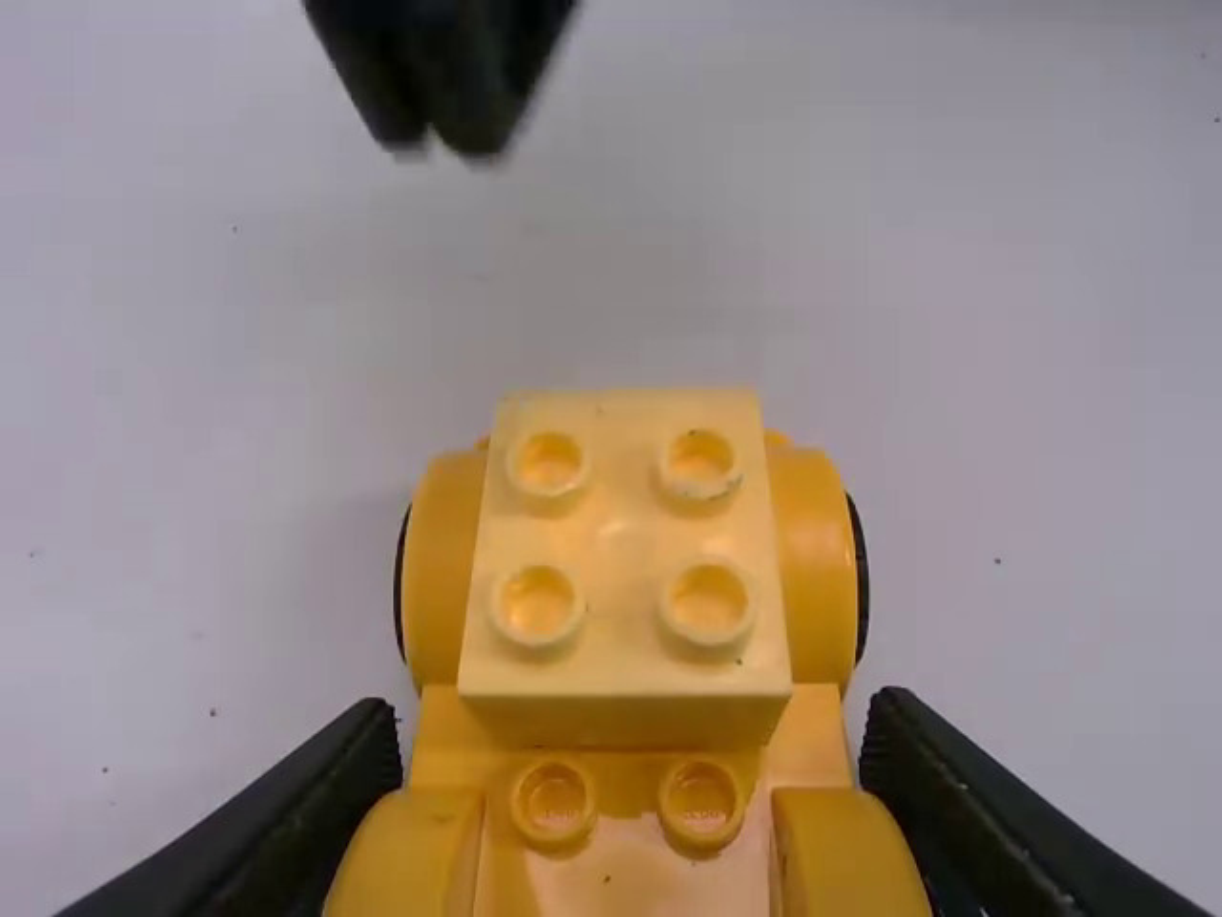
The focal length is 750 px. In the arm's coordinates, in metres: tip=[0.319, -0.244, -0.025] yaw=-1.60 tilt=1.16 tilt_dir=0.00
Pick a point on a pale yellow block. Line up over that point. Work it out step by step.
Pale yellow block: pixel (627, 545)
Where the gripper would land: (631, 736)
Offset right in the picture ≈ 0.002 m
Offset up in the picture ≈ 0.011 m
Picture right, in the arm's axes = (cos(yaw), sin(yaw)) = (cos(-1.60), sin(-1.60)) = (-0.029, -1.000)
Picture up, in the arm's axes = (-sin(yaw), cos(yaw)) = (1.000, -0.029)
Move = offset right * picture right + offset up * picture up = 0.002 * (-0.029, -1.000) + 0.011 * (1.000, -0.029) = (0.011, -0.002) m
Goal = tip + move = (0.319, -0.244) + (0.011, -0.002) = (0.330, -0.246) m
Length of the move = sqrt(0.011^2 + (-0.002)^2) = 0.011 m
Lined up already (within 0.02 m)? 0.011 < 0.02, so yes
